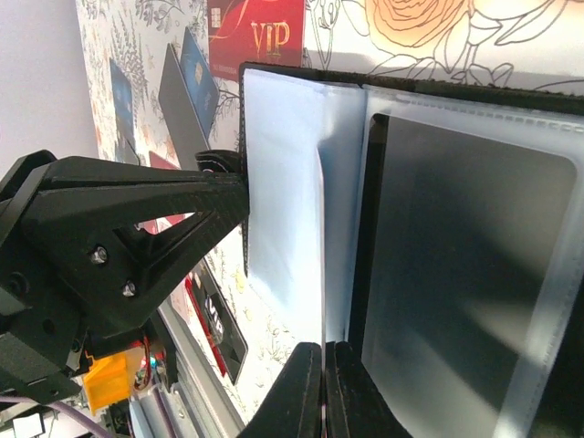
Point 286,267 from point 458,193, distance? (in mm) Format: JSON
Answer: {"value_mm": 78}
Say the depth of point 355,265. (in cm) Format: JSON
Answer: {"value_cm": 12}
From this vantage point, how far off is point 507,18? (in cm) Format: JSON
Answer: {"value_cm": 8}
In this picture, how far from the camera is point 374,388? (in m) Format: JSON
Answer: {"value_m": 0.07}
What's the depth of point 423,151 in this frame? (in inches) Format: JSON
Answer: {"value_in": 4}
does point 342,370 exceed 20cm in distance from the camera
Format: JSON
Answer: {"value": false}
